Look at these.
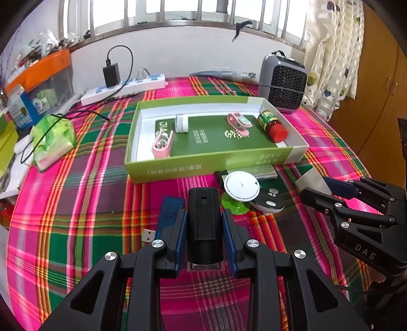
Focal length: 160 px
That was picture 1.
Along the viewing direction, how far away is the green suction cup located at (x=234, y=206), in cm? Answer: 15.5 centimetres
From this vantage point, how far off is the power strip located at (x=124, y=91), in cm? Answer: 33.7 centimetres
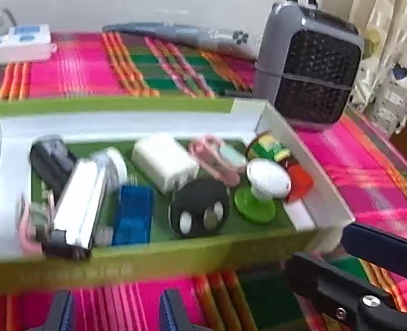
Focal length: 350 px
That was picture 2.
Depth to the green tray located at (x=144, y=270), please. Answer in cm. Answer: 17.6 centimetres
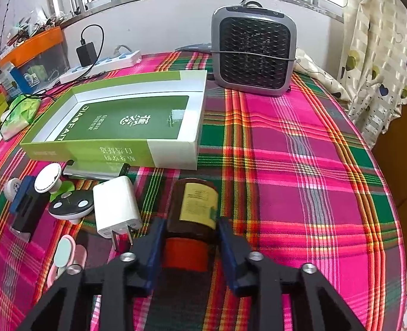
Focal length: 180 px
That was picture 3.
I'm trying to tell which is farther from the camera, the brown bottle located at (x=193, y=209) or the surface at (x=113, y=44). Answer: the surface at (x=113, y=44)
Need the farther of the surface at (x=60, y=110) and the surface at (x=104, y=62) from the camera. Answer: the surface at (x=104, y=62)
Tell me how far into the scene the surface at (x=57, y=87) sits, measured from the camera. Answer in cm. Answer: 37.6 centimetres
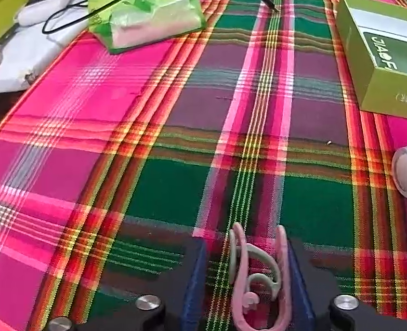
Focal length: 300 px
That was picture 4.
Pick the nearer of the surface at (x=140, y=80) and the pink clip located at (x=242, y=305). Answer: the pink clip located at (x=242, y=305)
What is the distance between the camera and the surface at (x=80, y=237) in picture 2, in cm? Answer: 14.5 centimetres
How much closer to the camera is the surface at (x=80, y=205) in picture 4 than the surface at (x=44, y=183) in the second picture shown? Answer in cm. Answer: 7.0 centimetres
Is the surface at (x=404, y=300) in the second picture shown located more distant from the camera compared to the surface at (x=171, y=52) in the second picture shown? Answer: no
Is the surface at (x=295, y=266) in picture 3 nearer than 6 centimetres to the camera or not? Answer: no
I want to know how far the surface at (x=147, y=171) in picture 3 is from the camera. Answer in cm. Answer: 16.0 centimetres
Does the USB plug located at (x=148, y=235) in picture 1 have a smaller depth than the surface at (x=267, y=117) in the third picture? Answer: yes
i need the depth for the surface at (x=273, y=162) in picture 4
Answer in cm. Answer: 15.5 centimetres
